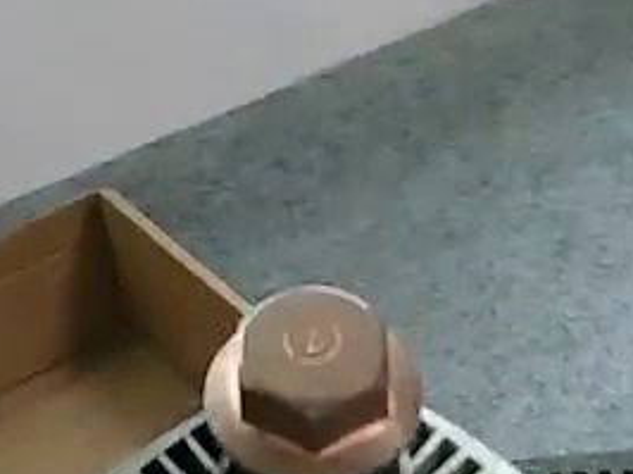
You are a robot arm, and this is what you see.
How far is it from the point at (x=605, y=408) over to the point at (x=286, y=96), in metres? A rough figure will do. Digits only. 0.25
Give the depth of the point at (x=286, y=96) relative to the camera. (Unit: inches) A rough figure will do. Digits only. 22
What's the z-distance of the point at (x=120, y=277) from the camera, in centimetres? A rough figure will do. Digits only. 40
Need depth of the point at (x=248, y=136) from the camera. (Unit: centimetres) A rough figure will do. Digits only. 52
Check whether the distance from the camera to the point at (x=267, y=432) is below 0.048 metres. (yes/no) No.
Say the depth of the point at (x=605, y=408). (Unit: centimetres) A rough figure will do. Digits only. 38
